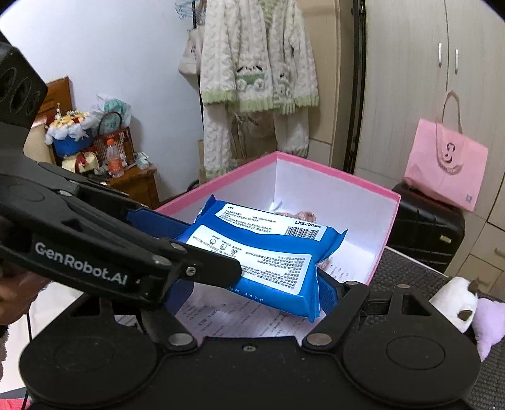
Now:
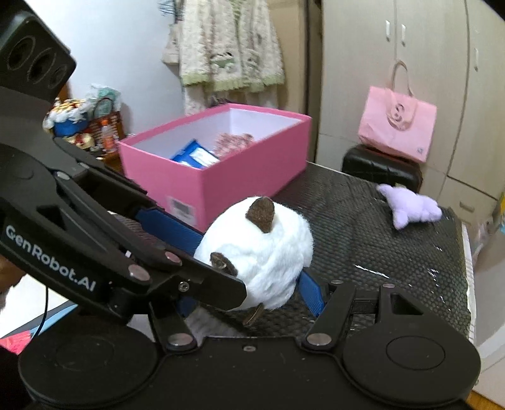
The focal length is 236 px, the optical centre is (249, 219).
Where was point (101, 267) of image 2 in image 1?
on the gripper
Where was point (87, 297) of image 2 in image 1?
on the gripper
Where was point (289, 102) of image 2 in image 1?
[322, 125]
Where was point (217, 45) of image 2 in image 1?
[245, 57]
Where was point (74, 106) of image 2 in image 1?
[76, 121]
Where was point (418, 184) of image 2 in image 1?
[461, 236]
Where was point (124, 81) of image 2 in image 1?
[134, 92]
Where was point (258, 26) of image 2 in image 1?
[291, 36]
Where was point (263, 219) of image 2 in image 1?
moved
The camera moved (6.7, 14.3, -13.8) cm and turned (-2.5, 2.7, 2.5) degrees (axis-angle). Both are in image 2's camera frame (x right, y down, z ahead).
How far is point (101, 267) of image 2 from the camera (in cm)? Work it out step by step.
Same point in image 1: it moves with the camera, so can't triangulate
Depth ≈ 6.3 cm
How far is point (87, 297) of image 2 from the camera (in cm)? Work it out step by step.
Same point in image 1: it moves with the camera, so can't triangulate
Depth ≈ 6.3 cm
